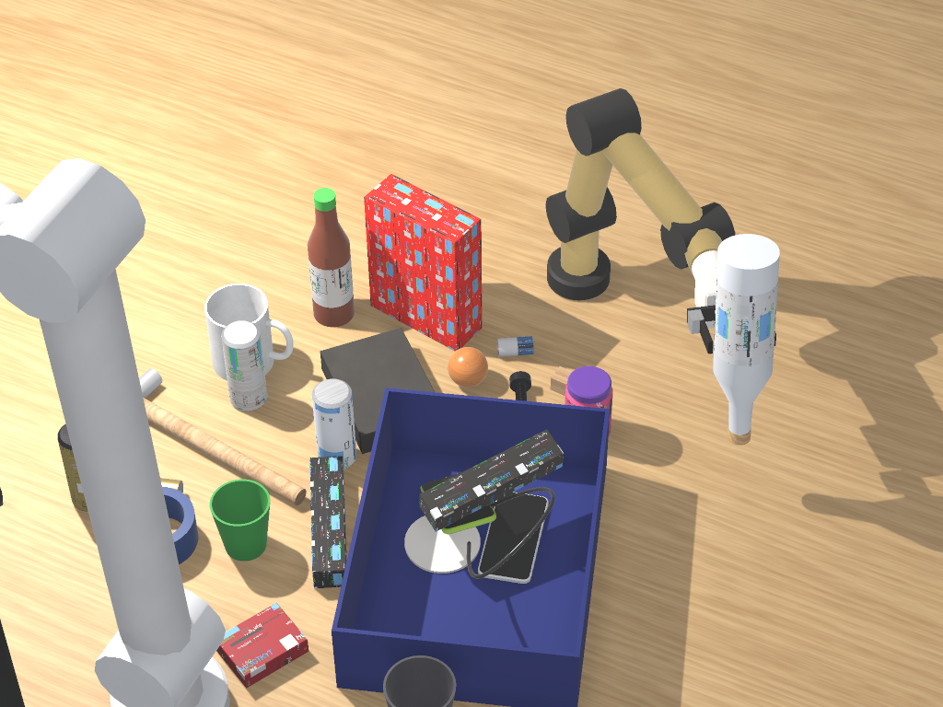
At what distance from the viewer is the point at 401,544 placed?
277.3cm

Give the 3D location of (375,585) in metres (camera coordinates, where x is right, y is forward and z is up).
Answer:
(-0.125, 2.728, -0.300)

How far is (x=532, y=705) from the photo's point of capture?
259.2 centimetres

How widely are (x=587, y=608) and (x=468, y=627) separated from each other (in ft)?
0.516

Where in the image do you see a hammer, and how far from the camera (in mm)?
(216, 446), 2865 mm

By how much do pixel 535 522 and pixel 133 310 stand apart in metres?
0.710

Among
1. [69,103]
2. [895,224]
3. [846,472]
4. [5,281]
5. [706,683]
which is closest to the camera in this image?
[5,281]

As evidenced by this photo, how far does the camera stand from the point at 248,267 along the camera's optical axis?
3140 millimetres

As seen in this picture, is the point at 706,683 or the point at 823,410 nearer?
the point at 706,683

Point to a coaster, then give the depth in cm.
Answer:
(439, 547), 276.4 cm

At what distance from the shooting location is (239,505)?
9.077 feet

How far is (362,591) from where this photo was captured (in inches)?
107.13

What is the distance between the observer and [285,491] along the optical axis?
281.4 cm

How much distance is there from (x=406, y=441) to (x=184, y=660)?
1.731 feet

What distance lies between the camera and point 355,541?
2631mm

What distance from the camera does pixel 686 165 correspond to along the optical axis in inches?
129.45

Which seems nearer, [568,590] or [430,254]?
[568,590]

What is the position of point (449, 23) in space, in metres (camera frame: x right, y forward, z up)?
(-0.036, 3.540, 0.555)

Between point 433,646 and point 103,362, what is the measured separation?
632mm
